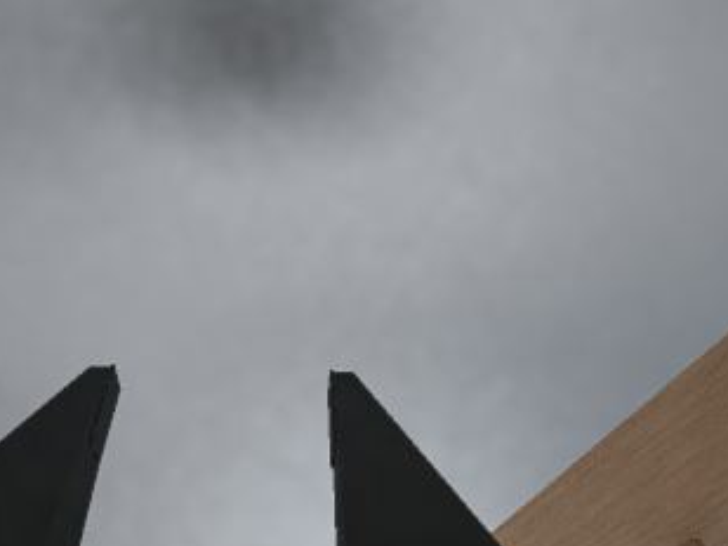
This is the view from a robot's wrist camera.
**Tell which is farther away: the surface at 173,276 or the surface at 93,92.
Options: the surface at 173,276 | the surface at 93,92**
the surface at 173,276

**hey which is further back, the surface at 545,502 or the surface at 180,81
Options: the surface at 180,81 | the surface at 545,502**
the surface at 545,502

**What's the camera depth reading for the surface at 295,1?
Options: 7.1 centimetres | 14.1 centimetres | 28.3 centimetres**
14.1 centimetres

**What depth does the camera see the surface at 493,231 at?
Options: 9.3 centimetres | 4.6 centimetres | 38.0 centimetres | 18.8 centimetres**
18.8 centimetres

